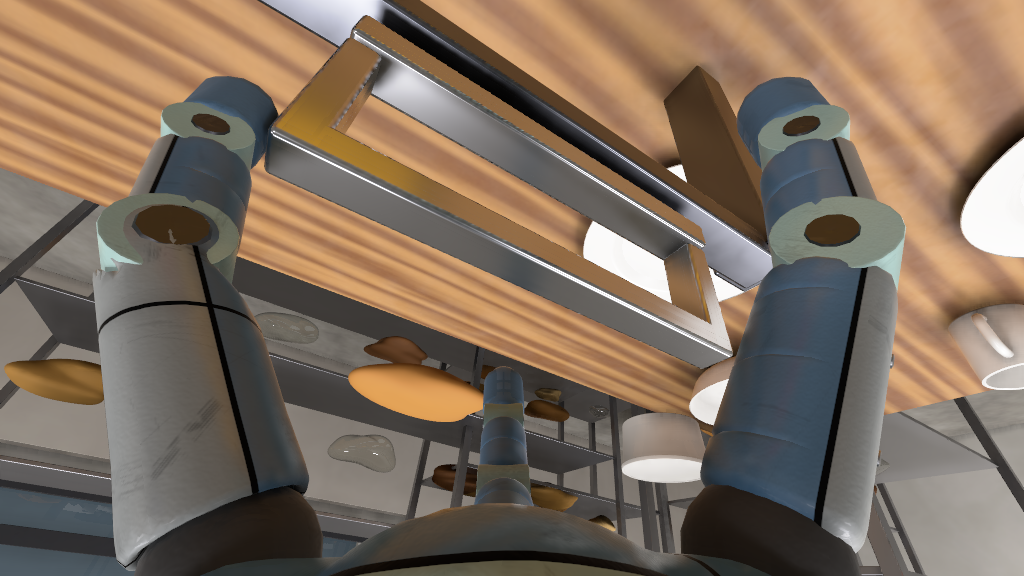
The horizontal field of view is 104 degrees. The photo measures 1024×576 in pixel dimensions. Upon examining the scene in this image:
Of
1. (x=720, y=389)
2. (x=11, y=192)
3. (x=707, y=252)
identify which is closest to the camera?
(x=707, y=252)

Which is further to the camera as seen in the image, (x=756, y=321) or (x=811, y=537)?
(x=756, y=321)

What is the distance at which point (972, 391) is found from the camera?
750mm

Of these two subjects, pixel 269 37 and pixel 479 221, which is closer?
pixel 479 221

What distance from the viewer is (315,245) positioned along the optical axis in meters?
0.59

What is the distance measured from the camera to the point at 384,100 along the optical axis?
147 mm

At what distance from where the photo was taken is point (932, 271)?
1.716 feet

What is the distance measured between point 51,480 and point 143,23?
4.152 ft

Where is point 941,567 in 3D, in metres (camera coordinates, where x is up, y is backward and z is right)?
(-1.894, -2.706, 2.911)

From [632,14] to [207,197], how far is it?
1.203 feet

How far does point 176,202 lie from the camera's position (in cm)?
6.8

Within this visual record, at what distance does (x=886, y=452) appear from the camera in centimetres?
133.8

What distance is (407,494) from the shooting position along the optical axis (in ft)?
8.68

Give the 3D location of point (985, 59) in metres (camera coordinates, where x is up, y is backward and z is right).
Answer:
(0.190, -0.333, 0.394)

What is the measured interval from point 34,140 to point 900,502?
466.3 centimetres

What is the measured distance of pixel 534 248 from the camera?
12.3cm

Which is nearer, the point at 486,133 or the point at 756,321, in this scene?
the point at 756,321

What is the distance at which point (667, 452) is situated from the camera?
0.89 m

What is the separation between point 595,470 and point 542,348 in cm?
184.7

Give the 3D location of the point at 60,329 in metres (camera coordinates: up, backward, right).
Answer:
(-0.124, -1.191, -1.347)

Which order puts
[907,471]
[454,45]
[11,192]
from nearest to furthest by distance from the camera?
[454,45]
[907,471]
[11,192]

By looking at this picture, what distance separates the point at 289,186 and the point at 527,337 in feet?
1.47

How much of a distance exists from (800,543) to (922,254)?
0.67 metres
